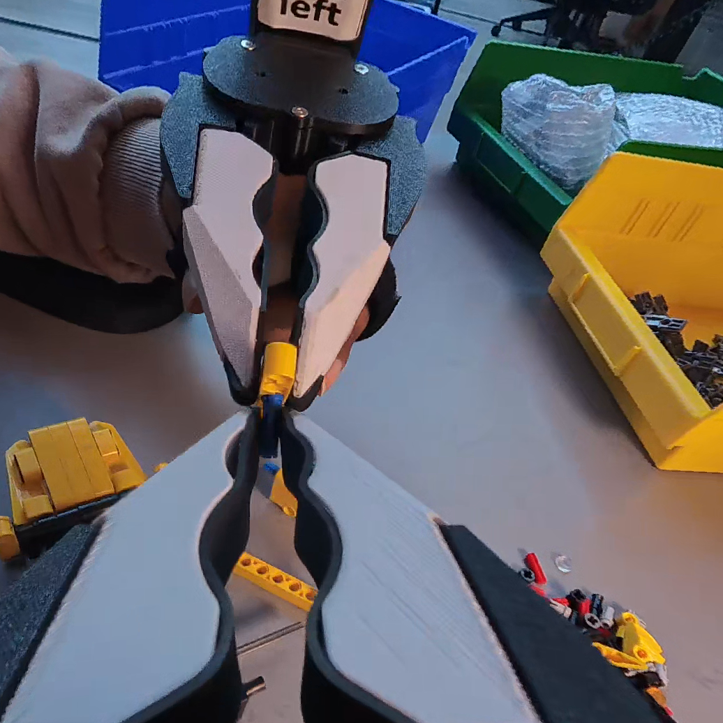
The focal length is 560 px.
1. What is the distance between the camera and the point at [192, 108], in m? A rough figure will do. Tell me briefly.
0.21 m from the camera.
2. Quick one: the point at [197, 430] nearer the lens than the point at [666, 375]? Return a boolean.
true
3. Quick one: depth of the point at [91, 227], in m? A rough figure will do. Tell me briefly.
Looks like 0.29 m.
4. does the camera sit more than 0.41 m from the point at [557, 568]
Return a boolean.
false
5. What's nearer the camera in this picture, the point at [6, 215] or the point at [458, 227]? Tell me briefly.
The closer one is the point at [6, 215].
